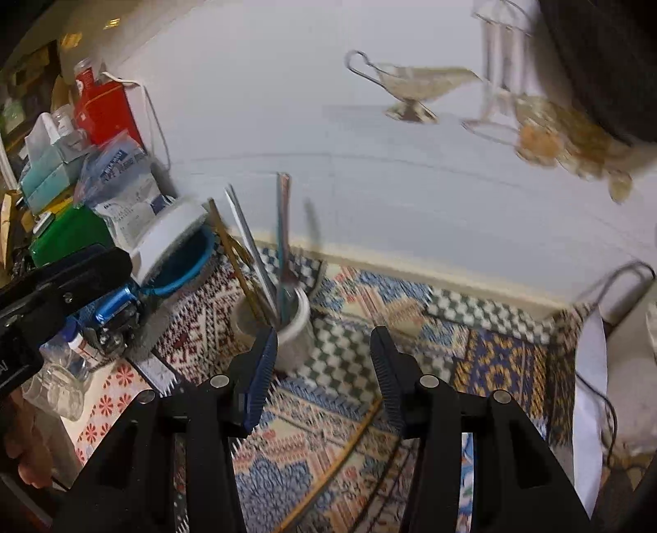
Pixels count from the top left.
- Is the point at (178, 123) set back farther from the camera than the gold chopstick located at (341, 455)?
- Yes.
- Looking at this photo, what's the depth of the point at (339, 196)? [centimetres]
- About 33.1 centimetres from the camera.
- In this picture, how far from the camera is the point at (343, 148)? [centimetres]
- The depth is 27.6 centimetres.
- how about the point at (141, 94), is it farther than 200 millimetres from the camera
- Yes.
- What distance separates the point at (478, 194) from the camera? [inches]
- 9.5 inches from the camera.
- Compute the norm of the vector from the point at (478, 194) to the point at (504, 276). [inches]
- It's about 5.5 inches.
